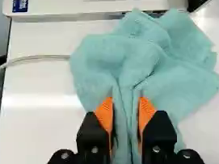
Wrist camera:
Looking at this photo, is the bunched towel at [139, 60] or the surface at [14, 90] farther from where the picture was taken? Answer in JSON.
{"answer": "surface at [14, 90]"}
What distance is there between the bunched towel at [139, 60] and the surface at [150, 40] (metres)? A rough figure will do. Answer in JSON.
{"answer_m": 0.03}
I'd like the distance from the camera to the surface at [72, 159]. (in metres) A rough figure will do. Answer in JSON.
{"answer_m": 0.13}
